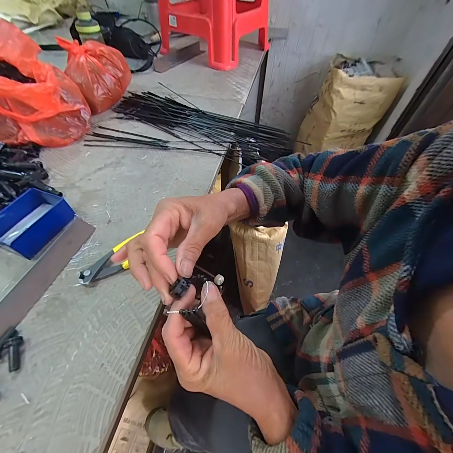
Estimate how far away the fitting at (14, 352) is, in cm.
27.3
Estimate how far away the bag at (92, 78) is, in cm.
65.6
